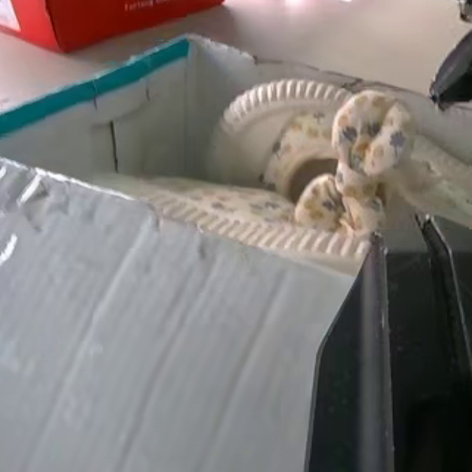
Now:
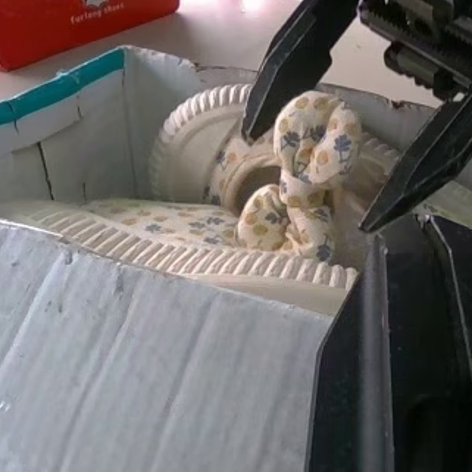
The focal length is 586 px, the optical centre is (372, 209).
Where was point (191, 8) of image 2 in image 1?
[236, 1]
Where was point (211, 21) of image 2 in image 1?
[254, 14]
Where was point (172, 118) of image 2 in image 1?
[232, 108]
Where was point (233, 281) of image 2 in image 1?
[300, 255]
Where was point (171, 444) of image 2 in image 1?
[246, 391]
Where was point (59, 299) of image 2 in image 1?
[147, 260]
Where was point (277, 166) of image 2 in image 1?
[332, 159]
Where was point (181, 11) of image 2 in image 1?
[226, 3]
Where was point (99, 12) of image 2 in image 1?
[151, 1]
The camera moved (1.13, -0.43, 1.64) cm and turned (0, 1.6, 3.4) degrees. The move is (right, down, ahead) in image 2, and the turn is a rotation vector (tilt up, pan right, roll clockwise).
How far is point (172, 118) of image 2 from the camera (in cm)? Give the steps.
Match in image 1: (232, 108)
Lens distortion: small
Without the rotation = (232, 108) rotated by (0, -1.6, -3.4) degrees = (209, 116)
Shift in x = 209 - 172 = 37 px
Pixels from centre = 209 - 372 = -163 px
Depth = (focal length * move right - pixels from centre * move ahead) / shift = (586 * 1.13 - (-163) * 1.64) / 37 = (662.18 - (-267.32)) / 37 = 929.5 / 37 = 25.1 cm
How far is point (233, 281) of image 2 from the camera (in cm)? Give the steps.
Match in image 1: (300, 255)
Lens distortion: small
Without the rotation = (300, 255) rotated by (0, -1.6, -3.4) degrees = (286, 260)
Shift in x = 286 - 233 = 53 px
Pixels from centre = 286 - 372 = -86 px
Depth = (focal length * move right - pixels from centre * move ahead) / shift = (586 * 1.13 - (-86) * 1.64) / 53 = (662.18 - (-141.04)) / 53 = 803.22 / 53 = 15.2 cm
